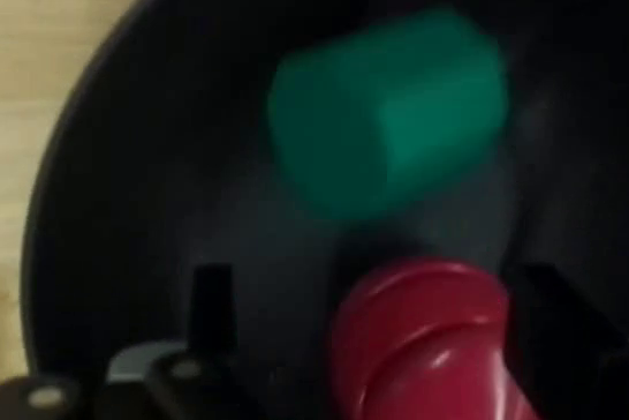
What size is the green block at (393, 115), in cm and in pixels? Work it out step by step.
Physical span ≈ 5.5 cm
Edge pixels: (277, 155), (505, 78)
Span in the image = √((505 − 277)² + (155 − 78)²) = 241 px
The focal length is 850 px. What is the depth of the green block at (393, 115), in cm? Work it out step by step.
Depth = focal length × physical span / span in the image = 850 × 5.5 / 241 = 19.4 cm
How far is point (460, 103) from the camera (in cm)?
18.6
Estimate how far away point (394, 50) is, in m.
0.185
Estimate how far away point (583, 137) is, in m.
0.218
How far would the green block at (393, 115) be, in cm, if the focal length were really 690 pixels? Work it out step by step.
Depth = focal length × physical span / span in the image = 690 × 5.5 / 241 = 15.7 cm
